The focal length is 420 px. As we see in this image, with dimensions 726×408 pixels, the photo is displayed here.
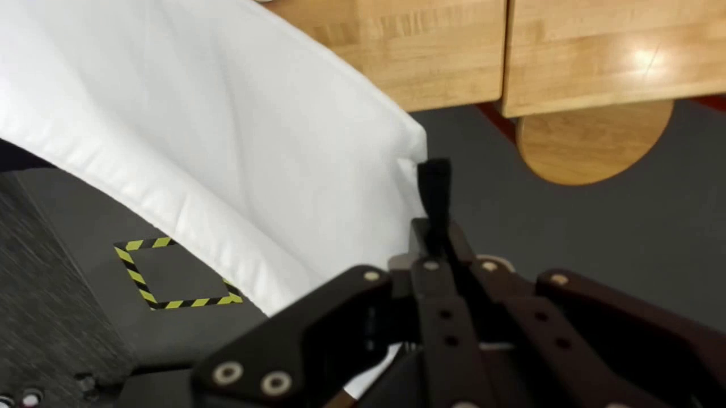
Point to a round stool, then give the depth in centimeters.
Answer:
(590, 149), 95.1 centimeters

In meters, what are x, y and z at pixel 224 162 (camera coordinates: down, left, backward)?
(-0.021, 0.068, -0.203)

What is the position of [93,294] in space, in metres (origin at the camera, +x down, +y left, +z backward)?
(0.412, 1.234, -1.901)

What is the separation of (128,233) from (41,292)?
53.7 centimetres

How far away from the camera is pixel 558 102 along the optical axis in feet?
1.832

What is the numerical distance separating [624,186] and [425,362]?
1973mm

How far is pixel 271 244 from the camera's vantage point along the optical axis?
20.1 cm

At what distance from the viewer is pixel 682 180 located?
5.647 feet

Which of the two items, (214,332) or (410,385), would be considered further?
(214,332)

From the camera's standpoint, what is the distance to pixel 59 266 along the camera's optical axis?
1783mm

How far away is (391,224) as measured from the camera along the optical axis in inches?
6.92

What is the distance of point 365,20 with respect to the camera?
1.610 feet

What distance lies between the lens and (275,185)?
0.196m

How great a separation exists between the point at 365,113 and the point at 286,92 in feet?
0.126

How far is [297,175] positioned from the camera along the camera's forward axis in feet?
0.628

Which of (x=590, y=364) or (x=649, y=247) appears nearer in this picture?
(x=590, y=364)

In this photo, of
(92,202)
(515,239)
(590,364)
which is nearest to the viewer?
(590,364)

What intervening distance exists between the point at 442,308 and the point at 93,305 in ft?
7.382
